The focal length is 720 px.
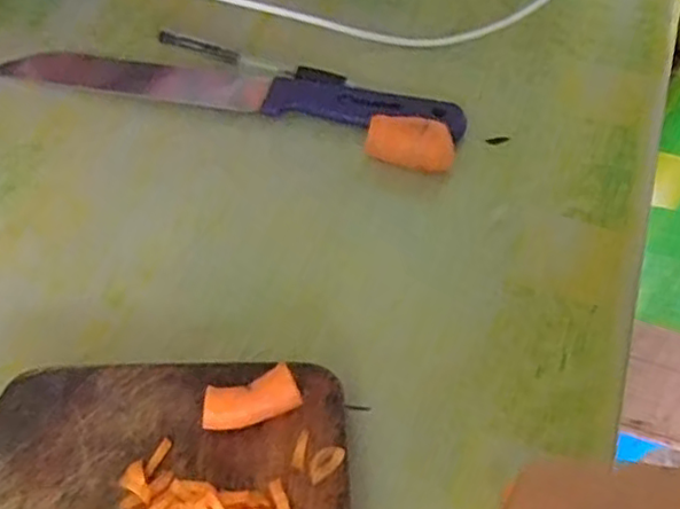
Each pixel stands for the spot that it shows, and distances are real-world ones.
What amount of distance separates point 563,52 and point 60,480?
37.4 cm

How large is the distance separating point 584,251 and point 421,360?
10.4cm

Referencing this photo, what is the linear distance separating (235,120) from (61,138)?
0.306ft

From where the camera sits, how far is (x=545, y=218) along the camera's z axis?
367 millimetres

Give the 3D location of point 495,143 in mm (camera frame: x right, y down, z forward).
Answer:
(87, -62, 403)

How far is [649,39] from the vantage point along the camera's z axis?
463mm

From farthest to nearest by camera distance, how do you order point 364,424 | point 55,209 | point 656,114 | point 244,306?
point 656,114 → point 55,209 → point 244,306 → point 364,424

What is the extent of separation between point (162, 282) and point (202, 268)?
0.019 meters

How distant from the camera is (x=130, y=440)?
27.2 cm

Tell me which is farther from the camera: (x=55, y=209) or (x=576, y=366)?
(x=55, y=209)

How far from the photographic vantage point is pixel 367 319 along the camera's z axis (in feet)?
1.069

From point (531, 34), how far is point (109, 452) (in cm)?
35.9

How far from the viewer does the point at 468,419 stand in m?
0.296

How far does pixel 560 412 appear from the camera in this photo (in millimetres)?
299

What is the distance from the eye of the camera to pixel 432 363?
12.33 inches

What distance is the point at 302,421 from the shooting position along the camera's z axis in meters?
0.275

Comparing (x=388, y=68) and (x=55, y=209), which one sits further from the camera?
(x=388, y=68)

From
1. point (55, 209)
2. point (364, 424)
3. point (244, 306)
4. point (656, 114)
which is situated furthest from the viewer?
point (656, 114)

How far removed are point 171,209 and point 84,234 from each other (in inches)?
1.70

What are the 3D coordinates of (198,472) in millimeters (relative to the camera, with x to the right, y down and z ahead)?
(-52, 80, 264)

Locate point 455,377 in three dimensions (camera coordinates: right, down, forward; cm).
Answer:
(5.0, 5.3, 30.9)

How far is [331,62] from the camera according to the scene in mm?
427

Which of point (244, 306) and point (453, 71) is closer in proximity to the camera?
point (244, 306)
